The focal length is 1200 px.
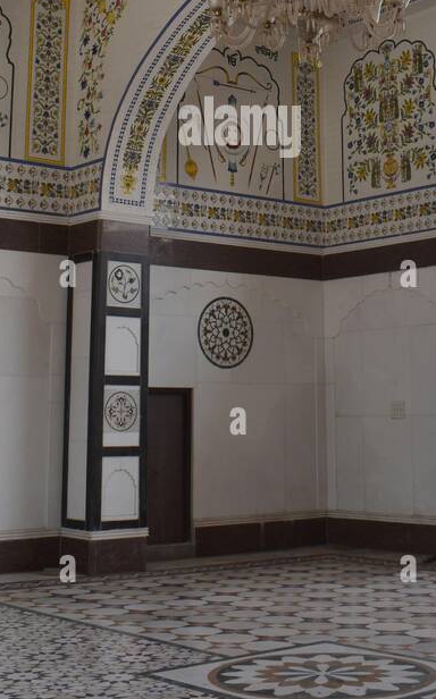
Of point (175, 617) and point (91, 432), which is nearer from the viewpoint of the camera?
point (175, 617)

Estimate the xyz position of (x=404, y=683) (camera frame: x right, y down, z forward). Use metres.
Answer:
(0.71, 1.26, 4.78)

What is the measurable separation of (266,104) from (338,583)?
4008 mm

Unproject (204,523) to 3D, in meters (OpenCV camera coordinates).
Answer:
(-0.09, 1.27, 9.17)

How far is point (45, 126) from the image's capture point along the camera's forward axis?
8386 mm

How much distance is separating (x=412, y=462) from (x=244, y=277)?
1910mm

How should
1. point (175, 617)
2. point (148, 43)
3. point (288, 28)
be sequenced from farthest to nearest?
point (148, 43) → point (175, 617) → point (288, 28)

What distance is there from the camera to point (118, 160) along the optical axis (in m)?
8.17

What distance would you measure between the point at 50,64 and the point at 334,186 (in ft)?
8.90

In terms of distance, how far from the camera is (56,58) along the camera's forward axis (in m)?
8.42

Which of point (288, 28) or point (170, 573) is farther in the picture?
point (170, 573)

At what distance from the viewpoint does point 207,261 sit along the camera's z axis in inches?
366

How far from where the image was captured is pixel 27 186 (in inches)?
327

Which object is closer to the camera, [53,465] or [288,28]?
[288,28]

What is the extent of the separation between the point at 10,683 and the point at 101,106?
14.6ft

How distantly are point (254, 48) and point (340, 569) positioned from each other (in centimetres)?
411

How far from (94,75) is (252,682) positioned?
4.77 metres

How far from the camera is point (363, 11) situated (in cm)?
496

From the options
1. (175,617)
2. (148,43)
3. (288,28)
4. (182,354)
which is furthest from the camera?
(182,354)

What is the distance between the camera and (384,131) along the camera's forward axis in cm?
930

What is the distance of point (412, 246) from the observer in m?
8.99

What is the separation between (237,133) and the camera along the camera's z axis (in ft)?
31.6

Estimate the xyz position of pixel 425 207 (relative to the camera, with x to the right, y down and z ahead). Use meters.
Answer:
(1.55, -1.06, 8.88)
